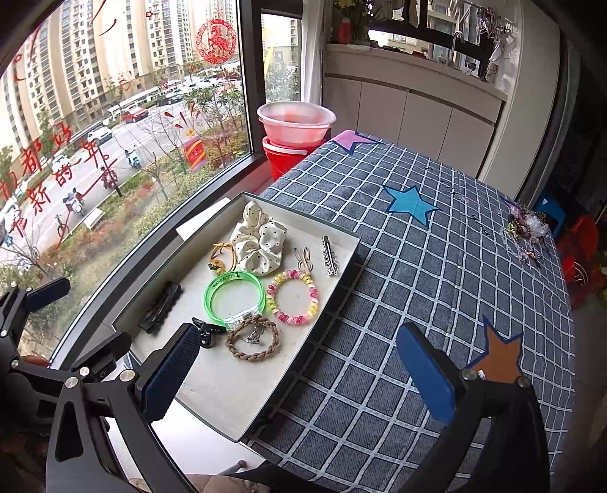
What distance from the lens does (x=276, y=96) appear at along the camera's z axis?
1.18 m

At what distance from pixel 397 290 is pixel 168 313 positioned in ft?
1.00

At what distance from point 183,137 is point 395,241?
0.96 metres

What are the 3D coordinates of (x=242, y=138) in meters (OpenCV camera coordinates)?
(-0.310, -0.689, 1.181)

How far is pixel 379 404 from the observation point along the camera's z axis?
0.671 feet

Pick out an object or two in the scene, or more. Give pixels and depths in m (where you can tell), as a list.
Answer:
- shallow grey tray (227, 390): 0.213 m
- braided brown bracelet (252, 339)
- checked tablecloth (417, 265): 0.319 m
- pink-yellow bead bracelet (292, 299)
- dotted white scrunchie (261, 239): 0.306 m
- green bangle (233, 297)

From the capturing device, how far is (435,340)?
246 millimetres

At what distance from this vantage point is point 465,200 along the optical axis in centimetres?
43.6

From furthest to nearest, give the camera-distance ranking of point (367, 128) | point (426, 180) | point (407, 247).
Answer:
point (367, 128) > point (426, 180) > point (407, 247)

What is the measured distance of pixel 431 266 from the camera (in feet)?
1.05

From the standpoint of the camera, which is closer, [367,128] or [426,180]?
[426,180]

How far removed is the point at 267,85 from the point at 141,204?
94.3 centimetres

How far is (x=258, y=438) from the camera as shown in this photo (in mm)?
184

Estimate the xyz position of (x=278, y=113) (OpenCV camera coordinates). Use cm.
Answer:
(-10.4, -80.9, 112.0)

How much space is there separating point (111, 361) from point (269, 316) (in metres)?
0.19

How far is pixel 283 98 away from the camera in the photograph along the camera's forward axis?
124.7 centimetres

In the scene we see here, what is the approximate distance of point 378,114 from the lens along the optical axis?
3.959 feet

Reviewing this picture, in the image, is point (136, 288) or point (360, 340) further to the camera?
point (136, 288)
